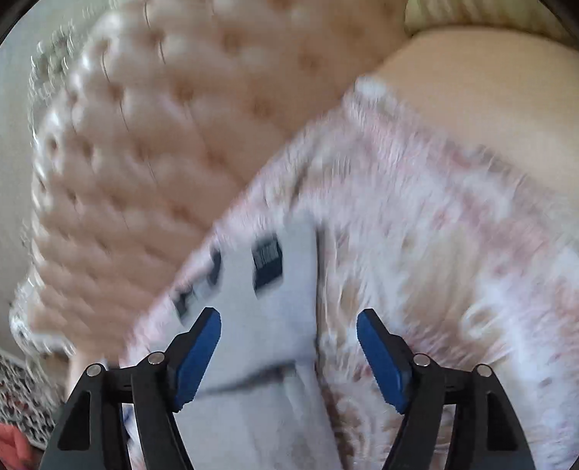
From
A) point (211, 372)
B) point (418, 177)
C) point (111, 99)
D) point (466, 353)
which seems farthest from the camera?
point (111, 99)

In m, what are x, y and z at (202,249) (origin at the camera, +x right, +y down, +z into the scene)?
(-0.169, 0.026, 0.438)

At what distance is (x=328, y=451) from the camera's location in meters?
0.089

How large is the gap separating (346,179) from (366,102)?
6.21 inches

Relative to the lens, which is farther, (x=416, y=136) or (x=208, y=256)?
(x=208, y=256)

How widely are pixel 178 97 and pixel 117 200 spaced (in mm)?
249

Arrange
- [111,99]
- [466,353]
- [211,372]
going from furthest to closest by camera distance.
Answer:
[111,99] > [211,372] > [466,353]

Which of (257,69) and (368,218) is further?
(257,69)

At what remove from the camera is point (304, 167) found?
0.958ft

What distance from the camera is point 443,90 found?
0.640 feet

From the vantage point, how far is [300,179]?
280 mm

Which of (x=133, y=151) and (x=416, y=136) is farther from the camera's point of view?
(x=133, y=151)

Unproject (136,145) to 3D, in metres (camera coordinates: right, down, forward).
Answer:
(-0.293, -0.178, 0.363)

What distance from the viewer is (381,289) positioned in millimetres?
133

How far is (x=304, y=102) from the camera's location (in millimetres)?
402

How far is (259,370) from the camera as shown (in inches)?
5.77

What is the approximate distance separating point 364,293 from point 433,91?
0.833 feet

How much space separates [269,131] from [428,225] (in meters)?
0.375

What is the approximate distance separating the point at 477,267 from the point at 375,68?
1.535 ft

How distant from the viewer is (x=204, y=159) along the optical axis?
420mm

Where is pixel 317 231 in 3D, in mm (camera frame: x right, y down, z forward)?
(24, -3, 205)

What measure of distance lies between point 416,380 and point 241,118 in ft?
1.470

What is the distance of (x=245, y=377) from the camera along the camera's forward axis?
0.502 ft
